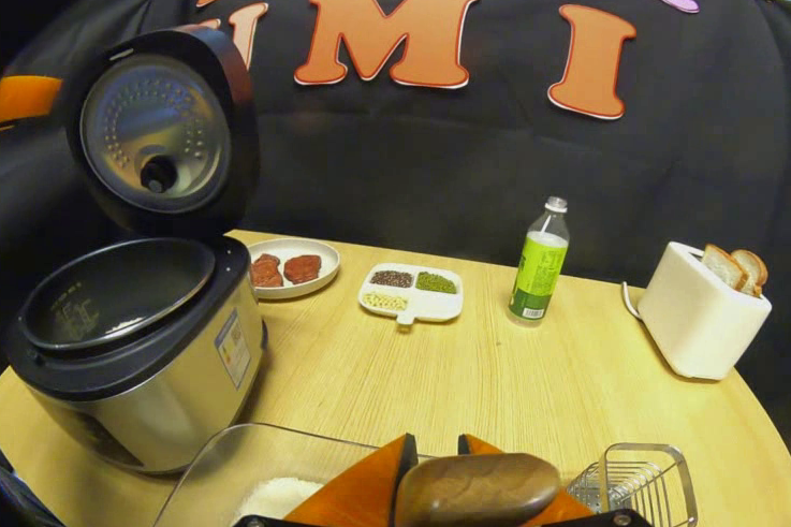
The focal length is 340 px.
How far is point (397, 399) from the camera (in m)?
0.35
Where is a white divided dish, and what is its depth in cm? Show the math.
Pixel: (410, 292)
Opposite edges: (359, 289), (462, 302)
Apparent size = √((462 - 359)² + (302 - 289)²) = 104 px
Actual size ≈ 16.6 cm
Depth = focal length × actual size / apparent size = 340 × 16.6 / 104 = 54.3 cm
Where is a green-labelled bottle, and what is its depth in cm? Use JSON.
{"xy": [539, 262], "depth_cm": 45.7}
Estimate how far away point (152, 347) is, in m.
0.15
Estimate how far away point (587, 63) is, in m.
0.48
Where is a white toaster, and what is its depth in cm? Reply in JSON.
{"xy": [694, 315], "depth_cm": 37.4}
